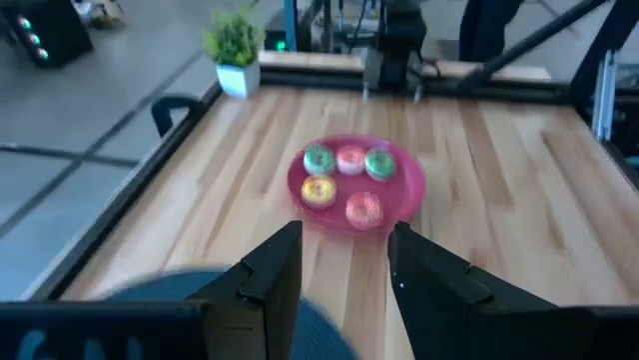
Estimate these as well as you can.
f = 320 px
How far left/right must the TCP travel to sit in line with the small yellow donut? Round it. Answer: 2 cm left.
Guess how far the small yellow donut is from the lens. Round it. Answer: 51 cm.
